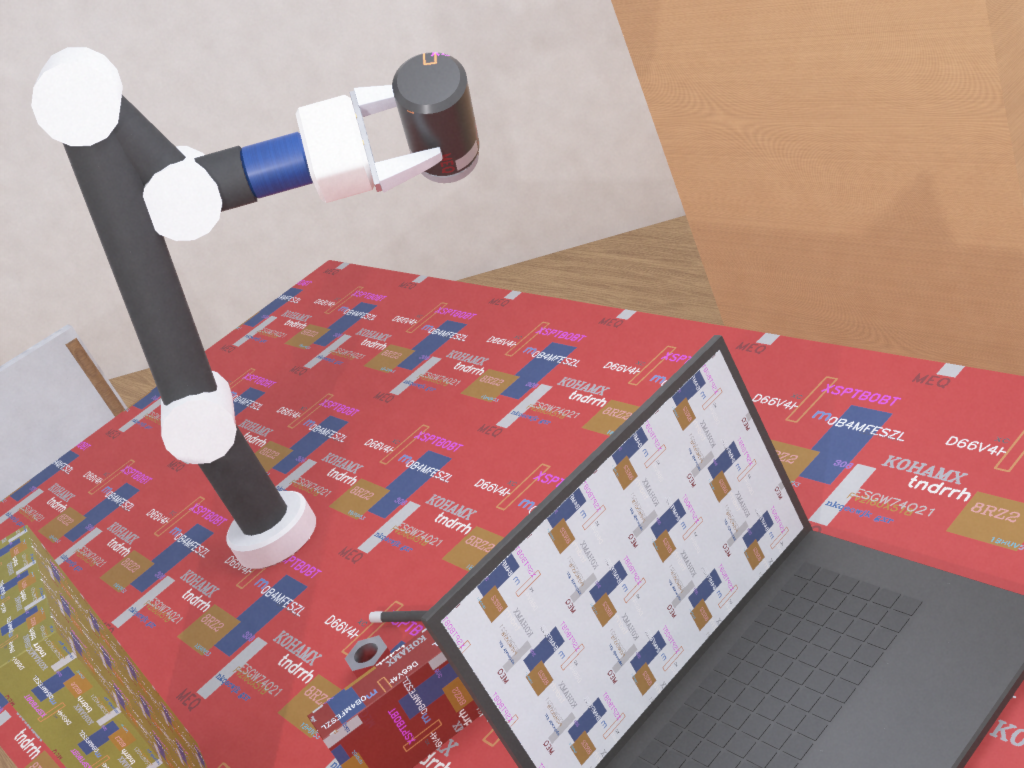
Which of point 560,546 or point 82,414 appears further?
point 82,414

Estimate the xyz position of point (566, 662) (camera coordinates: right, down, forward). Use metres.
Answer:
(0.040, 0.207, 0.885)

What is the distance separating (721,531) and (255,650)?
525 mm

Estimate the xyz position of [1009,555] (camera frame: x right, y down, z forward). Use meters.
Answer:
(0.396, 0.136, 0.949)

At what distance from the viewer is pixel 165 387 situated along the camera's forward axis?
1243mm

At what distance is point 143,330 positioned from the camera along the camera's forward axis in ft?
3.98

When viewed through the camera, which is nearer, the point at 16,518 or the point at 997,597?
the point at 997,597

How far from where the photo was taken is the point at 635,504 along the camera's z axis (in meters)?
0.92

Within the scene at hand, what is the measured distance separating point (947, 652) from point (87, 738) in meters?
0.64

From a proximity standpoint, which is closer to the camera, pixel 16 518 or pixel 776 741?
pixel 776 741

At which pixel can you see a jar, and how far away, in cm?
(438, 113), 115.2 cm

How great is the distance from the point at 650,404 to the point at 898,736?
296mm

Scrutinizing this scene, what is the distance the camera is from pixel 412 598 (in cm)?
119.7

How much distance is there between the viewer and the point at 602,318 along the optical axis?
1514 millimetres

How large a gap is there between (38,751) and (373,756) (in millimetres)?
451

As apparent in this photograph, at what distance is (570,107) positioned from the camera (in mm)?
3696

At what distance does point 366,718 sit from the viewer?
3.180ft

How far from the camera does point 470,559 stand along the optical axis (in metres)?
1.21
